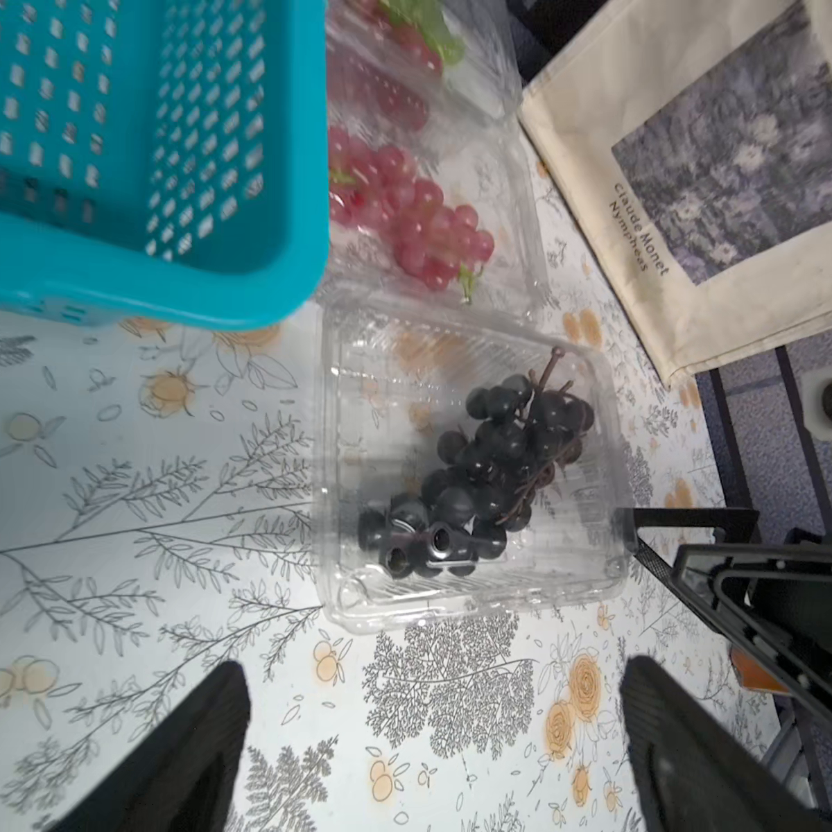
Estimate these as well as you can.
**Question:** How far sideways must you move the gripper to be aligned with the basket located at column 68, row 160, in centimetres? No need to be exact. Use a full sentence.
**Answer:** Measured sideways from the fingers, the position of the basket located at column 68, row 160 is 15 cm to the left.

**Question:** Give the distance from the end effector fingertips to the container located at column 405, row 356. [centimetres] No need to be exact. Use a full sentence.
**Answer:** The container located at column 405, row 356 lies roughly 22 cm from the fingertips.

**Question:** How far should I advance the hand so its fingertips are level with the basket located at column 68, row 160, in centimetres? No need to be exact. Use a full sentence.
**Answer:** Along where the gripper points, the separation between its tips and the basket located at column 68, row 160 is 15 cm.

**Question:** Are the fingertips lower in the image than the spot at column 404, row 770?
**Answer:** No.

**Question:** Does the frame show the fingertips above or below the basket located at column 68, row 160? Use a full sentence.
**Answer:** In the frame, the fingertips are below the basket located at column 68, row 160.

